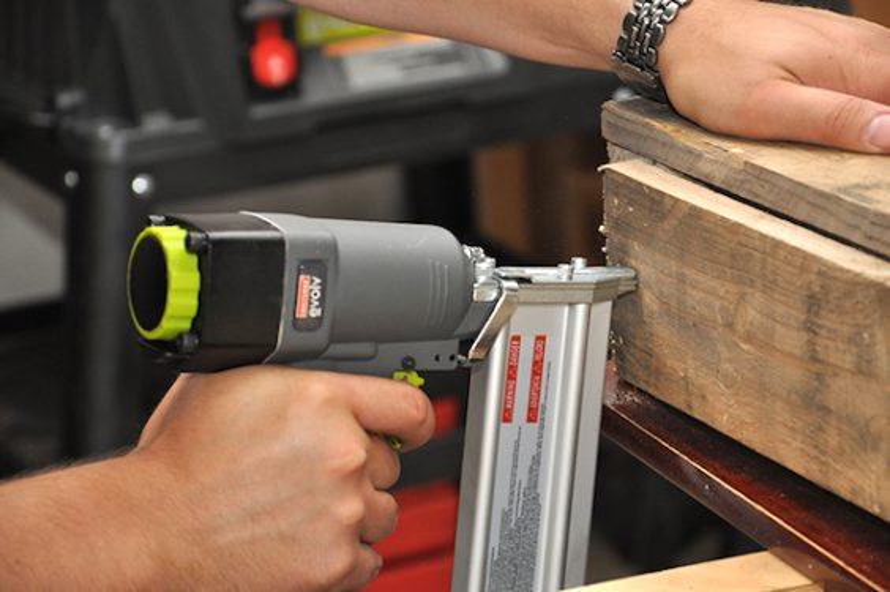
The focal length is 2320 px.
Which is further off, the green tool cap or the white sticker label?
The white sticker label
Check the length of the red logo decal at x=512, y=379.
About 42 mm
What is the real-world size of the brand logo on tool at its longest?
About 32 mm
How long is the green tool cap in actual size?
About 51 mm
